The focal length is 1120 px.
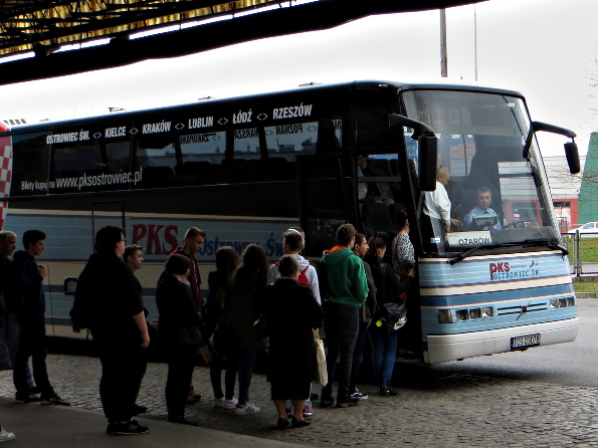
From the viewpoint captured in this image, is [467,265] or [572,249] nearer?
[467,265]

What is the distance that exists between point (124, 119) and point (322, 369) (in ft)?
22.6

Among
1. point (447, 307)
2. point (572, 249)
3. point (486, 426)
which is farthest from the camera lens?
point (572, 249)

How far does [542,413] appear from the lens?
10.3 metres

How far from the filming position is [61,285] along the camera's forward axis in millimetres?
16839

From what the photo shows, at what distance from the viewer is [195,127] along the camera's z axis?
14.9 meters

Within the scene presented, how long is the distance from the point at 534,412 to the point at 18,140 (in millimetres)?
10468

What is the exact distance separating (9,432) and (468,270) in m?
5.07

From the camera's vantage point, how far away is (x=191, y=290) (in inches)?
406

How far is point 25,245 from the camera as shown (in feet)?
38.2

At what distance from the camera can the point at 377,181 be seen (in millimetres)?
12417

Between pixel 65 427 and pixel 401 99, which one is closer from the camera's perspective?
pixel 65 427

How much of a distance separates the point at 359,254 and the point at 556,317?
3091 mm

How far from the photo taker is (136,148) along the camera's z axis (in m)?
15.8

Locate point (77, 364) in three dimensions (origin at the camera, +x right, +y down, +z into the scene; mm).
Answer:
(-3101, 1968, 15920)

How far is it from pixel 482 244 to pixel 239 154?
139 inches

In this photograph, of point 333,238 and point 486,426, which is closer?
point 486,426

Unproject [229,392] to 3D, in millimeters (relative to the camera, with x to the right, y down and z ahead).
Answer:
(-692, 1684, 11283)

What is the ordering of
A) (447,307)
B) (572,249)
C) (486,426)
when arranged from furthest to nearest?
(572,249)
(447,307)
(486,426)

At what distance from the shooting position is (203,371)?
1484 cm

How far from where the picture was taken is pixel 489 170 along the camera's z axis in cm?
1264

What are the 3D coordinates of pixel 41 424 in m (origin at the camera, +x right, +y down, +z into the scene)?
(-2.34, 1.82, 10.34)

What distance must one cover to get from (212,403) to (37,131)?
7.45 metres
